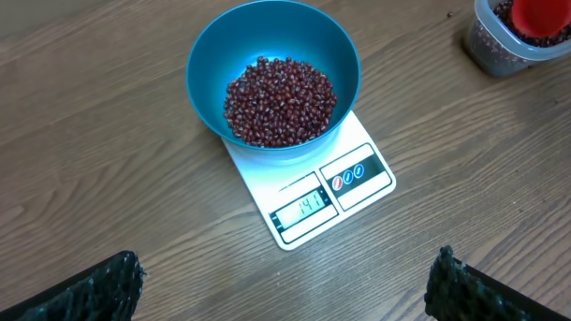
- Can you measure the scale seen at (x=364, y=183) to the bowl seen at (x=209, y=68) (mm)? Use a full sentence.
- The segment joining the scale seen at (x=364, y=183) and the bowl seen at (x=209, y=68) has a length of 212 mm.
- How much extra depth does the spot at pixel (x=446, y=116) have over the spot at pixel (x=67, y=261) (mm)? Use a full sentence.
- Relative to the camera, the spot at pixel (x=446, y=116) is deeper than the spot at pixel (x=67, y=261) by 52 mm.
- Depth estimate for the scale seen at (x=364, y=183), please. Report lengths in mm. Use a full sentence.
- From the viewpoint of this photo, the scale seen at (x=364, y=183) is 343 mm away.
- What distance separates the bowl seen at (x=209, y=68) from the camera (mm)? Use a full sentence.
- The z-distance from the camera to the bowl seen at (x=209, y=68) is 325 mm.
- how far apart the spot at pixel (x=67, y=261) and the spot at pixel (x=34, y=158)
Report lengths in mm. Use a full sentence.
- The real-world distance between the spot at pixel (x=67, y=261) and the spot at pixel (x=34, y=158) is approximately 138 mm.
